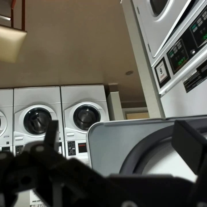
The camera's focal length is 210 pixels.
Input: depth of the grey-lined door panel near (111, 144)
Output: 29.1 cm
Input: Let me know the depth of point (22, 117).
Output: 332.5 cm
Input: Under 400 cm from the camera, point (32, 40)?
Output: yes
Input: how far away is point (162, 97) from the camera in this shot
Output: 125.1 cm
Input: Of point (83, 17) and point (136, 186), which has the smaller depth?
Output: point (136, 186)
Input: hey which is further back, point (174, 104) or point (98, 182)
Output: point (174, 104)
